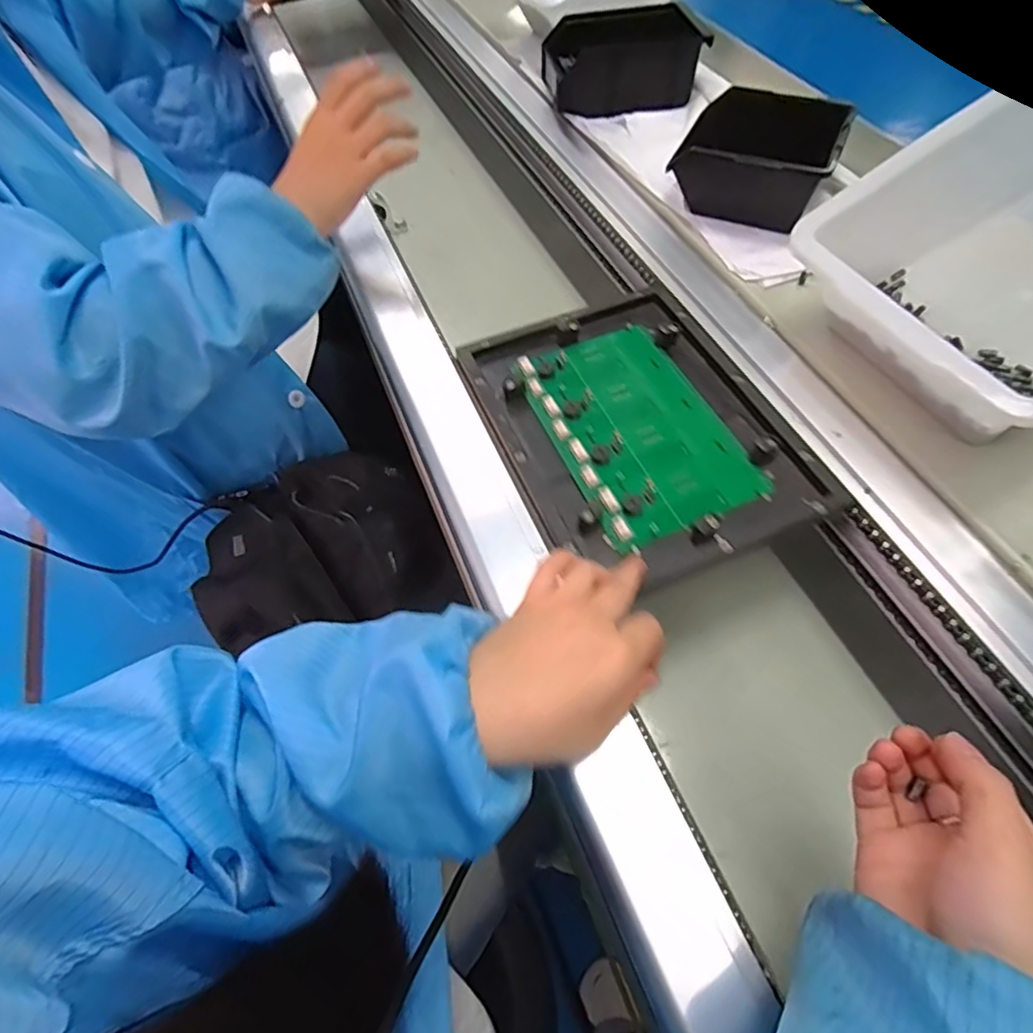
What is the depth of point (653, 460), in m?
0.41
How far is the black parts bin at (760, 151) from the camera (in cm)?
52.0
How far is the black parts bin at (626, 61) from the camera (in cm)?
64.6
